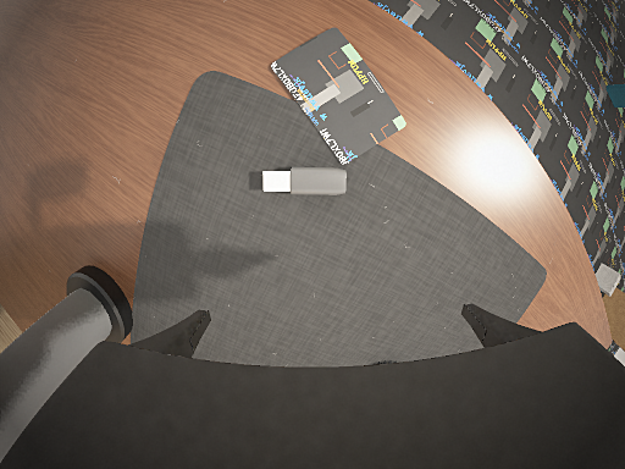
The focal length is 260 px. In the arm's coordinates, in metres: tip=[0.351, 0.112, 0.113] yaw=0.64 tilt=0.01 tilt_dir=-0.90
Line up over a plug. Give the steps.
Plug: pixel (307, 181)
Going straight down, the gripper lands at: (329, 242)
Gap right in the picture ≈ -0.015 m
Gap up in the picture ≈ 0.045 m
Picture right, in the arm's axes = (cos(yaw), sin(yaw)) = (cos(0.64), sin(0.64)) = (0.802, 0.597)
Picture up, in the arm's axes = (-sin(yaw), cos(yaw)) = (-0.597, 0.802)
Move = gap right × picture right + gap up × picture up = -0.015 × (0.802, 0.597) + 0.045 × (-0.597, 0.802) = (-0.039, 0.027) m
New position = tip + move = (0.351, 0.112) + (-0.039, 0.027) = (0.312, 0.139) m
Length of the move = √((-0.039)² + 0.027²) = 0.047 m
Already lined up (within 0.02 m)? 0.047 ≥ 0.02, so no
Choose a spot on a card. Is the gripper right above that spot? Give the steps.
Card: pixel (338, 94)
Going straight down, the gripper lands at: (329, 242)
Gap right in the picture ≈ 0.006 m
Gap up in the picture ≈ 0.102 m
Picture right, in the arm's axes = (cos(yaw), sin(yaw)) = (cos(0.64), sin(0.64)) = (0.802, 0.597)
Picture up, in the arm's axes = (-sin(yaw), cos(yaw)) = (-0.597, 0.802)
Move = gap right × picture right + gap up × picture up = 0.006 × (0.802, 0.597) + 0.102 × (-0.597, 0.802) = (-0.056, 0.085) m
New position = tip + move = (0.351, 0.112) + (-0.056, 0.085) = (0.295, 0.197) m
Length of the move = √((-0.056)² + 0.085²) = 0.102 m
Lined up (within 0.02 m)? 0.102 ≥ 0.02, so no
